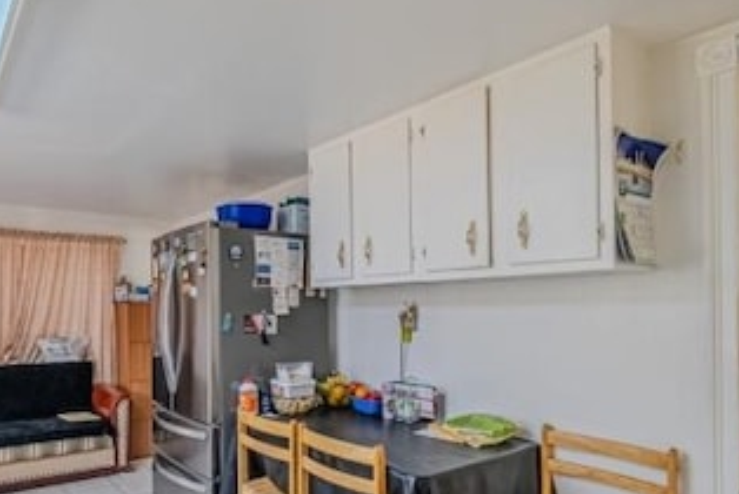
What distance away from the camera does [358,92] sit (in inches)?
93.2

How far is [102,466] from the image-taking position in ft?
12.3

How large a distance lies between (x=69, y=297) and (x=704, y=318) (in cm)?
450

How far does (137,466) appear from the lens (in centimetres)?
398

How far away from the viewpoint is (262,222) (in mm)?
3156

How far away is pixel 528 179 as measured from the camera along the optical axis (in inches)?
82.2

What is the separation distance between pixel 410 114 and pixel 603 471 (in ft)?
5.47

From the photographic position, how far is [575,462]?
2.20m

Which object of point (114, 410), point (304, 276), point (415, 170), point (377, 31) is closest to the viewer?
point (377, 31)

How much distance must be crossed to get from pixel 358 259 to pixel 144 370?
9.35ft

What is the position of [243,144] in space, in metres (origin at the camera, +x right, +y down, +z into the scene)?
(-0.74, -0.56, 2.95)

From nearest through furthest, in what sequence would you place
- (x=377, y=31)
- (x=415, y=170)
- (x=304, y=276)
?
1. (x=377, y=31)
2. (x=415, y=170)
3. (x=304, y=276)

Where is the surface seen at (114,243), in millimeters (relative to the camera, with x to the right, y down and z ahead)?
(-2439, -25, 4643)

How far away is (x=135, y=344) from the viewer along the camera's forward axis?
176 inches

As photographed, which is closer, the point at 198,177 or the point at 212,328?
the point at 212,328

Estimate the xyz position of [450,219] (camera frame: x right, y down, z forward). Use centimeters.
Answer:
(30, -10, 233)

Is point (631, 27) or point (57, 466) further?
point (57, 466)

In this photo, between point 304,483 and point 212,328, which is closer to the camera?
point 304,483

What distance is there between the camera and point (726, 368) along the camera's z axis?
1.89m

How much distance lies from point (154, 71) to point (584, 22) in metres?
1.50

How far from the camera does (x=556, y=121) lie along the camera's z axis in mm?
2037

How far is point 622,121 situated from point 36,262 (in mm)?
4397

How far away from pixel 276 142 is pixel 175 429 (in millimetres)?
1777
